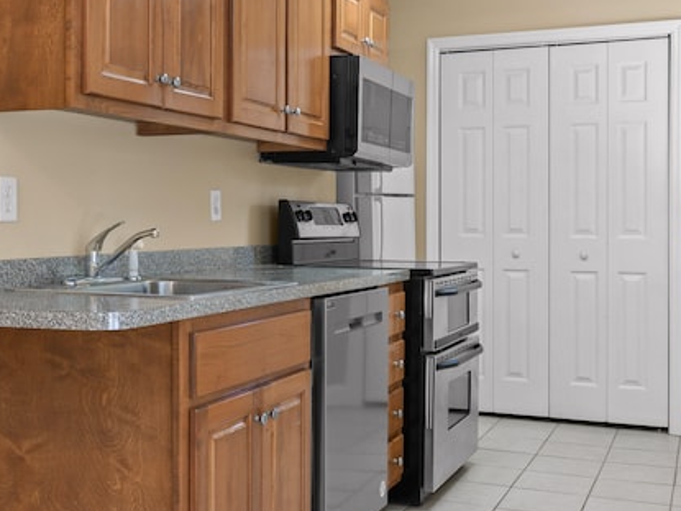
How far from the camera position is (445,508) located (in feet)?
11.7

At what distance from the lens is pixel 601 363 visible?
5.04m

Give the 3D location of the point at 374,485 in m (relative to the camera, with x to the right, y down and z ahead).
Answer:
(0.11, 0.78, 3.18)

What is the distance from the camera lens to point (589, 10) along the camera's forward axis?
197 inches

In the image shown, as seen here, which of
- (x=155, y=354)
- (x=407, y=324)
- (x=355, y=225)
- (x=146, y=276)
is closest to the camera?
(x=155, y=354)

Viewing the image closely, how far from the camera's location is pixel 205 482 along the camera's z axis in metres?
2.17

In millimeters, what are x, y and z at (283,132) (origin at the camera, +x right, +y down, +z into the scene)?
(-204, -438, 3273)

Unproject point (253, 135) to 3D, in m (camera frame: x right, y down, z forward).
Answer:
(-0.29, -0.41, 3.11)

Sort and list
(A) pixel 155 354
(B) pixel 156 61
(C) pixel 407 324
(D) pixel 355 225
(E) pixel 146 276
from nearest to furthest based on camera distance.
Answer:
(A) pixel 155 354, (B) pixel 156 61, (E) pixel 146 276, (C) pixel 407 324, (D) pixel 355 225

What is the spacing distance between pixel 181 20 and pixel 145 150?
0.55 metres

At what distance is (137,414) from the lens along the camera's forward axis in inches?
82.4

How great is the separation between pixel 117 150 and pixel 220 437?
1049 mm

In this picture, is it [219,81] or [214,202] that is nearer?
[219,81]

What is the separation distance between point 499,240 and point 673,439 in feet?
4.40

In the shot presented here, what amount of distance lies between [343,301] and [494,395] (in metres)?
2.56

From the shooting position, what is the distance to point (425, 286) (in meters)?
3.61

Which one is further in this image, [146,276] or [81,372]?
[146,276]

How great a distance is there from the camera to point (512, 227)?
520 cm

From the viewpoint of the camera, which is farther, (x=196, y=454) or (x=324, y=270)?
(x=324, y=270)

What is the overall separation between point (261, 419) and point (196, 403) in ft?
1.12

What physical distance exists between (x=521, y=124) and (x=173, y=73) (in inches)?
118

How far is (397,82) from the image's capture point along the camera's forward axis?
4.13 meters

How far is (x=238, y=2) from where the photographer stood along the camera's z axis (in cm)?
290
